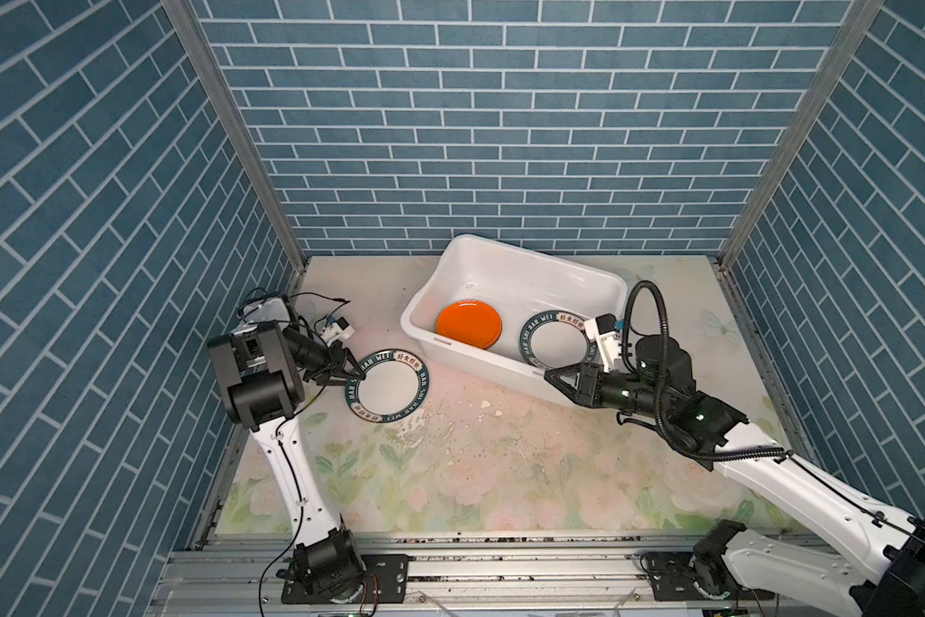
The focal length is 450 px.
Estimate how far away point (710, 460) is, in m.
0.563
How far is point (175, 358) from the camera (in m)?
0.784
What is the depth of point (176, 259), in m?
0.795
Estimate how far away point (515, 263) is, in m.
1.078
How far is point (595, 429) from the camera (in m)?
0.933
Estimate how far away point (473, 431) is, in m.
0.926
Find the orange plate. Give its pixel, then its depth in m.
(476, 323), 1.063 m
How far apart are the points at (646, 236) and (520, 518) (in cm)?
79.1
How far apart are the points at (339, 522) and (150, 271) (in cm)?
50.5
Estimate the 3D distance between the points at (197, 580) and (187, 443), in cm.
22.9
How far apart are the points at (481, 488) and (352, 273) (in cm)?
67.3
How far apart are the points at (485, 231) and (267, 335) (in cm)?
68.2
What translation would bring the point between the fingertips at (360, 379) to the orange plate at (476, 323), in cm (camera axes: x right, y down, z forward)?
25.1, -12.0, 8.2
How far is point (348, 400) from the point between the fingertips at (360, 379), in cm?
5.3
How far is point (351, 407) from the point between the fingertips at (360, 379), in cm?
6.6
